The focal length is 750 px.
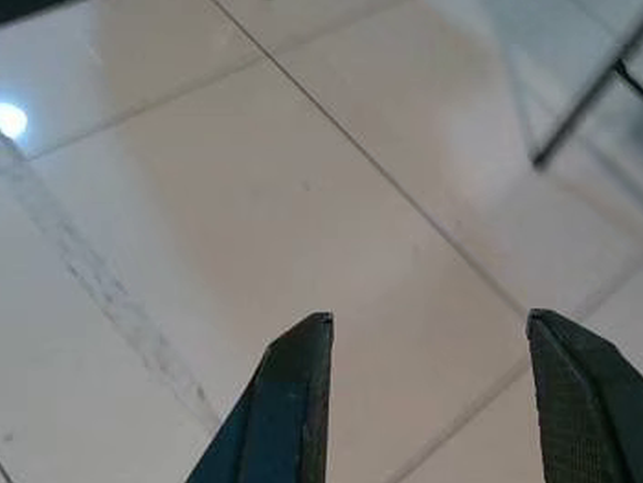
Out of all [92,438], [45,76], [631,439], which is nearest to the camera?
[631,439]

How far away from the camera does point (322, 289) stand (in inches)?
34.11

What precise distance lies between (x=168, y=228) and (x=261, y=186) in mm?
127

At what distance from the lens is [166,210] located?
2.907ft

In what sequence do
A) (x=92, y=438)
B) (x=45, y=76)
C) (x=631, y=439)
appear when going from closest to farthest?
(x=631, y=439)
(x=92, y=438)
(x=45, y=76)

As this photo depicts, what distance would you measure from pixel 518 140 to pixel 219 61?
16.90 inches

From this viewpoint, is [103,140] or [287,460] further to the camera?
[103,140]

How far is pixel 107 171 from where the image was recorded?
0.900 meters

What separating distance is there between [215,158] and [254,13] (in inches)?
10.79

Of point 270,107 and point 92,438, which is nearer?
point 92,438

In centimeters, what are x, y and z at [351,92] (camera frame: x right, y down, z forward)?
(4.2, -20.7, 103.6)

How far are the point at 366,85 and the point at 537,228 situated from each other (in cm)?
30.9

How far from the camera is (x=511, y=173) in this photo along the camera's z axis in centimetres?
100.7

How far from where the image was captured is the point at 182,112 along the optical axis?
0.963 m

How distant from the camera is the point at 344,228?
0.913 m

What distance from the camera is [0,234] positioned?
84.0 centimetres

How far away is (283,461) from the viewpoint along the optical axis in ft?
0.251

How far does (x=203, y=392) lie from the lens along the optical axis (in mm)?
781

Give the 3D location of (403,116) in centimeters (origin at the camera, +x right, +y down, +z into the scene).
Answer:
(11.3, -17.3, 102.7)

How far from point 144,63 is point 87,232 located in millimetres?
266

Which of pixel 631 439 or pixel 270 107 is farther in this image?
pixel 270 107

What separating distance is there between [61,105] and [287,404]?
93.1cm

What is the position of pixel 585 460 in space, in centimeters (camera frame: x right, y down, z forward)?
(3.0, 2.4, 8.3)
